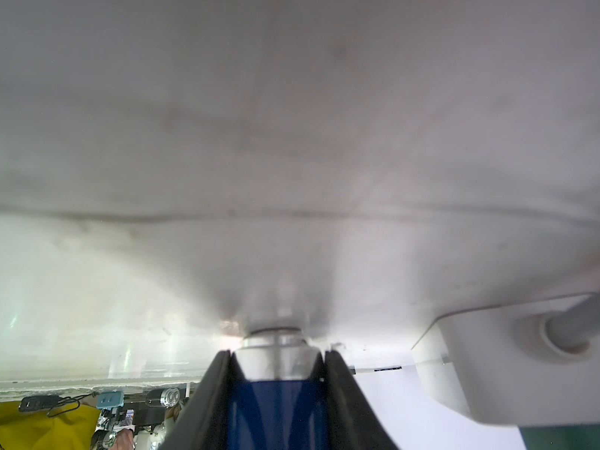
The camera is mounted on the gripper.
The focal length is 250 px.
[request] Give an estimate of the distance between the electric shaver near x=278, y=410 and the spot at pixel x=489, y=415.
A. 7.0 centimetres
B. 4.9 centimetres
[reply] A
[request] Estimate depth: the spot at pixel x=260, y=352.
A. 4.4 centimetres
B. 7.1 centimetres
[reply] B
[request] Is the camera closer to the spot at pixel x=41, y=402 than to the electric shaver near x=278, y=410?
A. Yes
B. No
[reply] B
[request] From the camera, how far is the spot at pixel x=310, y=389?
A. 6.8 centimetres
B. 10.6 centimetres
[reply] A
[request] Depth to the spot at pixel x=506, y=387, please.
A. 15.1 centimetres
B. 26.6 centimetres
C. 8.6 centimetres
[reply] C
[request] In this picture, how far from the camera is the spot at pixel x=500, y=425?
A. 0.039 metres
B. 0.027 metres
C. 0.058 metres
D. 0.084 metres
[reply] D
